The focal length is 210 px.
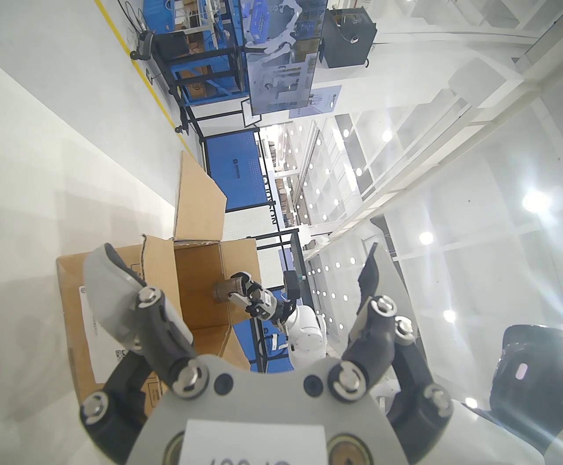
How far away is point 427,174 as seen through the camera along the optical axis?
14.304ft

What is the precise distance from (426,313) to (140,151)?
5617 mm

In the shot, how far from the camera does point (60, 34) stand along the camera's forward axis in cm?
98.6

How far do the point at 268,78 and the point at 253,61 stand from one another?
265 millimetres

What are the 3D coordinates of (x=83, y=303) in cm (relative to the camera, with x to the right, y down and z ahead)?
(-24.0, 8.6, 26.0)

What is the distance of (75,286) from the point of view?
26.5 centimetres

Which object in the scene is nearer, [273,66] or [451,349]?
[273,66]

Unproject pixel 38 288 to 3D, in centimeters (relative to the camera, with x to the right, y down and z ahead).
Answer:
(-27.5, 6.2, 23.1)

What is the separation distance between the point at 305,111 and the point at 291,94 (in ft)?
3.53

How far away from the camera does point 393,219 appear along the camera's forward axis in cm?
520.8

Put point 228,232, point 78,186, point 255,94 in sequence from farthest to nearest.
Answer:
1. point 228,232
2. point 255,94
3. point 78,186

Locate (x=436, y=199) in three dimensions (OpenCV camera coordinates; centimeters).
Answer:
(346.1, -76.5, 422.9)

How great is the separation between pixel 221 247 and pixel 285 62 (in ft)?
8.40

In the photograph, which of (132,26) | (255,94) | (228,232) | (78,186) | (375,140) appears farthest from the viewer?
(375,140)

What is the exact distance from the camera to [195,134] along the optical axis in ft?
11.30

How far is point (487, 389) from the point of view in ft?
11.94

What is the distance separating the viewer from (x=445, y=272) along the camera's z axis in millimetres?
4134

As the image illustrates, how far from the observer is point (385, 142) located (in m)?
4.73

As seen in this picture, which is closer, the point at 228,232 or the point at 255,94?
the point at 255,94

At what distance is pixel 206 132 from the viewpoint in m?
3.62

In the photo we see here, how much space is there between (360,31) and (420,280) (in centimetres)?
455.0

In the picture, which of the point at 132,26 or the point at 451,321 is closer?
the point at 132,26

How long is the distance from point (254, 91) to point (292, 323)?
9.139 feet
